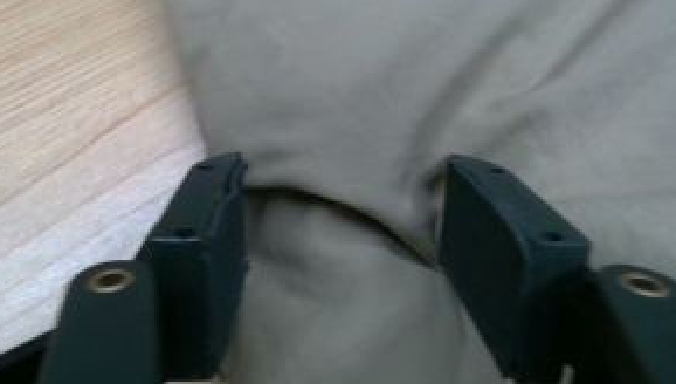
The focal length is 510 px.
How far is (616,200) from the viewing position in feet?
0.360

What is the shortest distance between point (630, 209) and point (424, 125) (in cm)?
4.5

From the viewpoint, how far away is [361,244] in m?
0.098

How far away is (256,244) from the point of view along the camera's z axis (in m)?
0.097

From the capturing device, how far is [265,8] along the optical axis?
0.400 feet

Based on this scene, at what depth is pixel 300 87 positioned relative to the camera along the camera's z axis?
111mm

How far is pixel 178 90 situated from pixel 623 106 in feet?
0.347

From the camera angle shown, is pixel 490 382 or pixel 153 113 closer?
pixel 490 382

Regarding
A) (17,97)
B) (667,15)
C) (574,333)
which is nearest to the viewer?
(574,333)

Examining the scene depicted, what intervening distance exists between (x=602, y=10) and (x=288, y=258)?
108 millimetres

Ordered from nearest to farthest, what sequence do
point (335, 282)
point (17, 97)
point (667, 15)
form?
point (335, 282)
point (17, 97)
point (667, 15)

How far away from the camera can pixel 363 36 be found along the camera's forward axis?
12.0 centimetres

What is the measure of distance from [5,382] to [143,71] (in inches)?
3.36

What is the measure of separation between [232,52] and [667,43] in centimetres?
11.1

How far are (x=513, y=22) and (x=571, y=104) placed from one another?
27mm

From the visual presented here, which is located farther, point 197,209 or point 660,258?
point 660,258

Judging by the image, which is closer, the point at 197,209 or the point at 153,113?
the point at 197,209

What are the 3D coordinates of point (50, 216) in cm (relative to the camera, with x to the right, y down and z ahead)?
(-6.4, 0.6, 10.9)

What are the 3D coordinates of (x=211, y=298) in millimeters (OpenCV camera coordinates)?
(-18, 15, 70)

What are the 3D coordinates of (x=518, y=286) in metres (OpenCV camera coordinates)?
(0.024, 0.013, 0.073)

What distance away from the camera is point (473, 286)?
0.282 feet

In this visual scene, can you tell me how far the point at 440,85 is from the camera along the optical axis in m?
0.118

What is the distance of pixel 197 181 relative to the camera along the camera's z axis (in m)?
0.085
